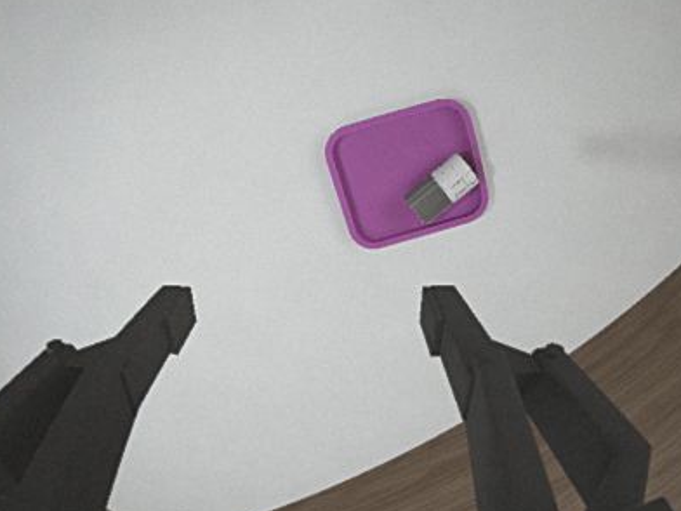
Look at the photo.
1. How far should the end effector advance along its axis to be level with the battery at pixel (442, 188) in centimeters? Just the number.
23.8
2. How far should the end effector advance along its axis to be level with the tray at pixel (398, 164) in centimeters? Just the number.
27.2
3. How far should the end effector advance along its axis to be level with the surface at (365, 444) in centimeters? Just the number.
26.9
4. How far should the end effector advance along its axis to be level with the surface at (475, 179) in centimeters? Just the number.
23.9
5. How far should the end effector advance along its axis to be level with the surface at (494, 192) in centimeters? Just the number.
27.2
